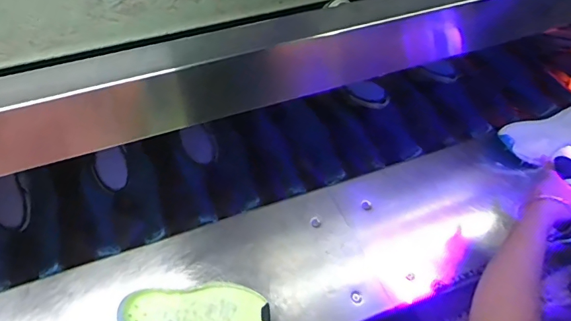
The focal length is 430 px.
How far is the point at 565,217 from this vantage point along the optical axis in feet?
2.328

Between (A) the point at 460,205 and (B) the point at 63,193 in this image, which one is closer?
(B) the point at 63,193

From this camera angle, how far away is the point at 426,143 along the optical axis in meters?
1.004

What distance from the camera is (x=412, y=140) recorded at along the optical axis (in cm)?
100.2

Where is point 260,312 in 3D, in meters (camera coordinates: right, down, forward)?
(-0.041, 0.231, 0.673)

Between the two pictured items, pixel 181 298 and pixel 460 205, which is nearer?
pixel 181 298

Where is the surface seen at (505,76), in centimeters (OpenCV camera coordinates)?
(59.5, -23.3, 127.4)

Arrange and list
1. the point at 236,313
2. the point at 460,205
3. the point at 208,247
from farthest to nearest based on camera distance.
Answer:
the point at 460,205 → the point at 208,247 → the point at 236,313

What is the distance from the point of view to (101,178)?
0.836 m

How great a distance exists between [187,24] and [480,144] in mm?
830

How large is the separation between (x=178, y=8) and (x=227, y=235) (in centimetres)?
43.9

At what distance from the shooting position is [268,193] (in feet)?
2.927

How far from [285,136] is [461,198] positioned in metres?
0.422

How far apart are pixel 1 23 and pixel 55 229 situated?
0.480m

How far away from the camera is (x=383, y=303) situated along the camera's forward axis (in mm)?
776

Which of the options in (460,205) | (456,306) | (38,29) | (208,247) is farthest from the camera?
(460,205)

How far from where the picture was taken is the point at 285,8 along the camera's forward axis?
0.480m

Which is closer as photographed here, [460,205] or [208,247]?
[208,247]

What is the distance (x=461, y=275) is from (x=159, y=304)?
0.527 meters

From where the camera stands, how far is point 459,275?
82.8 cm

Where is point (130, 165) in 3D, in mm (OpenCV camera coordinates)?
(-319, 11, 851)

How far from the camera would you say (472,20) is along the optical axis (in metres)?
0.778

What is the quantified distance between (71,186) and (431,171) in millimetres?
765
